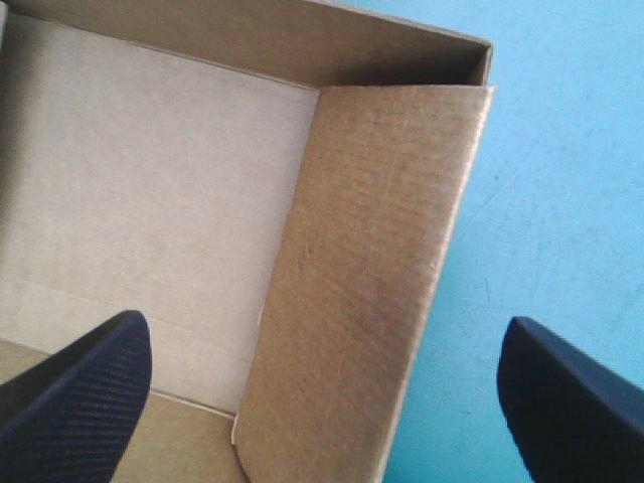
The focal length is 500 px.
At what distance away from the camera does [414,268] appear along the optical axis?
13.8 cm

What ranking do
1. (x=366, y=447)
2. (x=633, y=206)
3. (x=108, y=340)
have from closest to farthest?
(x=108, y=340) < (x=366, y=447) < (x=633, y=206)

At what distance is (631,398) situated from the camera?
8.4cm

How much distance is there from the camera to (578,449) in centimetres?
9.0

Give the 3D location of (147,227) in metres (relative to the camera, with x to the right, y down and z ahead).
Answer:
(-0.092, 0.005, 0.264)

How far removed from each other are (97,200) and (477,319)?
0.21m

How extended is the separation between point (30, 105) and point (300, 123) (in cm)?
14.5

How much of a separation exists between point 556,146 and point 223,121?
16.4cm

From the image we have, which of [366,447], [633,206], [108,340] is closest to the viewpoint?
[108,340]

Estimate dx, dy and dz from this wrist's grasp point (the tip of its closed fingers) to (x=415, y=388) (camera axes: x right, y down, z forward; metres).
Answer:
(0.047, 0.055, 0.132)

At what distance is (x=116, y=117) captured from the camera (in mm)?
261

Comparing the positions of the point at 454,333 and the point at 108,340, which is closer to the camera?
the point at 108,340

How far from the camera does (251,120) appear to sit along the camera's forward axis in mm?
253

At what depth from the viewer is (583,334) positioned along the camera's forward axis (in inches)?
9.61

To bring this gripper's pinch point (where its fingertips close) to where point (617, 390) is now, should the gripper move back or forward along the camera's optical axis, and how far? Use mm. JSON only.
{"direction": "back", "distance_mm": 36}

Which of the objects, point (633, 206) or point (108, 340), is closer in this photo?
point (108, 340)

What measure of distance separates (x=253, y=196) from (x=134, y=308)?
8.9cm

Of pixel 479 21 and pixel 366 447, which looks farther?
pixel 479 21

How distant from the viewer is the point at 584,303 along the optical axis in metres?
0.24

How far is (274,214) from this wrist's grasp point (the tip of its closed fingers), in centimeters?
14.0

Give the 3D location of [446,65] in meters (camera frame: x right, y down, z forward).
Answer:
(0.040, -0.048, 0.158)

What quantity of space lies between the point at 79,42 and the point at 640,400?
27.9 cm

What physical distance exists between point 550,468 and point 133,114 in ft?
0.78

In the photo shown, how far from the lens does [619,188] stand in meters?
0.24

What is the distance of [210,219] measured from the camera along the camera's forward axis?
0.26 meters

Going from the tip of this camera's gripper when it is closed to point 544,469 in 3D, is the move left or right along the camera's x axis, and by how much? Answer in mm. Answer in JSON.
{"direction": "right", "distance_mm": 44}

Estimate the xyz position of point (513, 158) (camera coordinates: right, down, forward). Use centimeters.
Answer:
(9.3, -2.9, 24.1)
